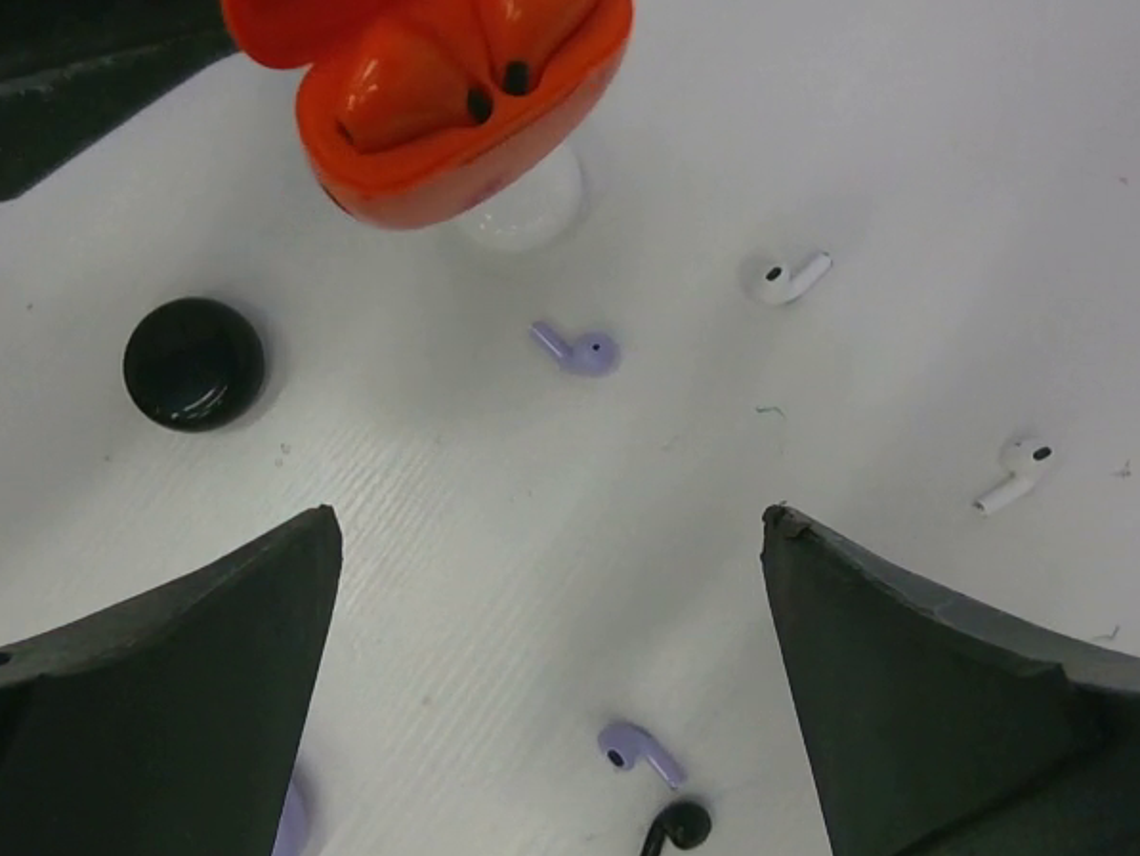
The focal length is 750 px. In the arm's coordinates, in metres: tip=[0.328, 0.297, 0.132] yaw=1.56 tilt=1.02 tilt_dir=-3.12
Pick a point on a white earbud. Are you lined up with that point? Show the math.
White earbud: at (1024, 455)
Where the gripper would land if lowered vertically: (568, 529)
Offset right in the picture ≈ 0.161 m
Offset up in the picture ≈ 0.025 m
Picture right, in the arm's axes = (cos(yaw), sin(yaw)) = (cos(1.56), sin(1.56)) = (0.011, 1.000)
Picture up, in the arm's axes = (-sin(yaw), cos(yaw)) = (-1.000, 0.011)
Move = offset right × picture right + offset up × picture up = 0.161 × (0.011, 1.000) + 0.025 × (-1.000, 0.011) = (-0.023, 0.161) m
New position = tip + move = (0.328, 0.297) + (-0.023, 0.161) = (0.305, 0.458) m
Length of the move = √((-0.023)² + 0.161²) = 0.163 m
Lined up (within 0.02 m)? 0.163 ≥ 0.02, so no
